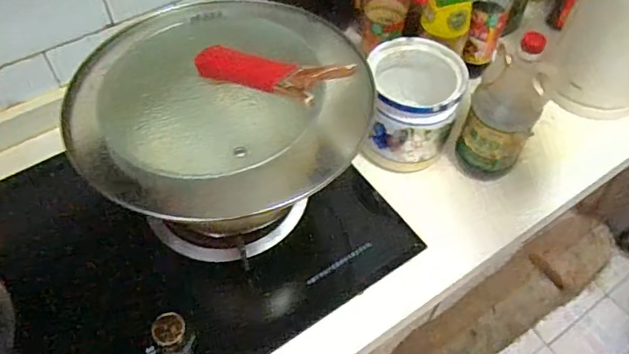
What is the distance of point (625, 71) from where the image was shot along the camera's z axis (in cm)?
78.0

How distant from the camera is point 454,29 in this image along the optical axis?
717 mm

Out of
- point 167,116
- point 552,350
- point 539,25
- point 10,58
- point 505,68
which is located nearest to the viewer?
point 167,116

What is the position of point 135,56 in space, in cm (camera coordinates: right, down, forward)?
(-20.3, -13.6, 59.1)

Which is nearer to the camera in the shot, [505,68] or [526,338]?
[505,68]

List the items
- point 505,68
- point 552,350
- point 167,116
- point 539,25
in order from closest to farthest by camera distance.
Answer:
1. point 167,116
2. point 505,68
3. point 539,25
4. point 552,350

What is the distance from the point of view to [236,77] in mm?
527

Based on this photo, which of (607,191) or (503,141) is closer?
(503,141)

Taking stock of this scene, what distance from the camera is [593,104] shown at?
32.47 inches

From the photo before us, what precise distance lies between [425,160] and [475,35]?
231mm

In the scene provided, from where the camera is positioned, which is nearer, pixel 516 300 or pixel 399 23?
pixel 399 23

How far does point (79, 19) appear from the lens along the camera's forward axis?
2.422 ft

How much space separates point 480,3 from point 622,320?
3.661ft

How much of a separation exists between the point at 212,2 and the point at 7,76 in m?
0.33

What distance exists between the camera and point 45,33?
0.73m

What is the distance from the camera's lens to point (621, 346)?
1.43m

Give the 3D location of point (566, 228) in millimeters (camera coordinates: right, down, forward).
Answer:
(730, 149, 1514)

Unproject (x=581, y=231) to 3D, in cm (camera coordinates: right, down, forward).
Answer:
(78.5, 16.0, 153.3)

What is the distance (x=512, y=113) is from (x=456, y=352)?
0.91 m

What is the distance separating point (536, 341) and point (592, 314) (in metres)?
0.19

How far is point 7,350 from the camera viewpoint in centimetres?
61.8

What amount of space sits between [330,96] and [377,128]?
0.338ft

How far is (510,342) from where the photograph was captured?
1.44 metres
